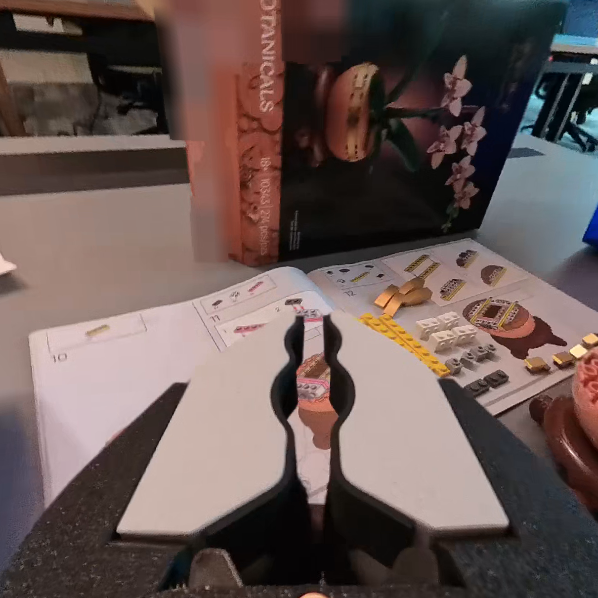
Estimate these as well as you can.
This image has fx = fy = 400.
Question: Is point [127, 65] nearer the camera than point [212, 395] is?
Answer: no

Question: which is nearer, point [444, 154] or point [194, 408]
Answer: Point [194, 408] is closer to the camera.

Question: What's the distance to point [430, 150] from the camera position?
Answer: That's 34.8 cm.

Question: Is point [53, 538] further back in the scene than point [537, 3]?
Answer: no

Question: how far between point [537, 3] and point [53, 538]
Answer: Roughly 42.2 cm in a straight line.

